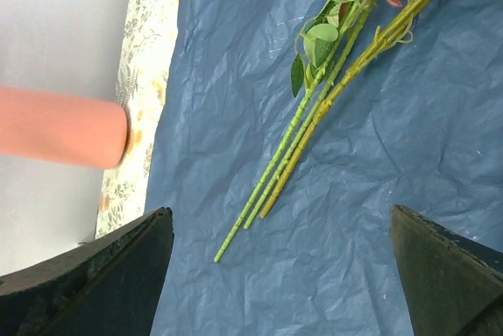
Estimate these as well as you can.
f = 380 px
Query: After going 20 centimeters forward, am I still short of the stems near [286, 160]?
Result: No
